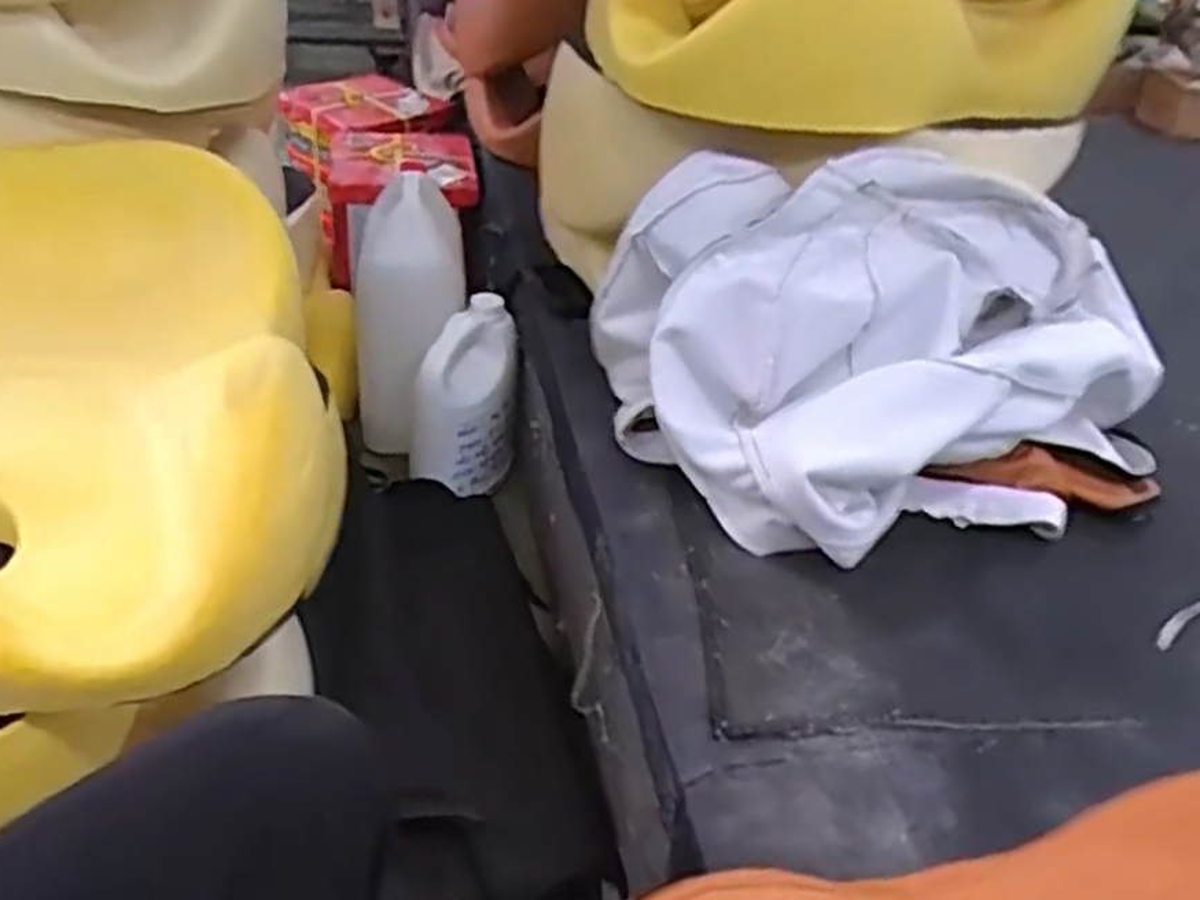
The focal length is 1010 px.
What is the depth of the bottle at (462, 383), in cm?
137.3
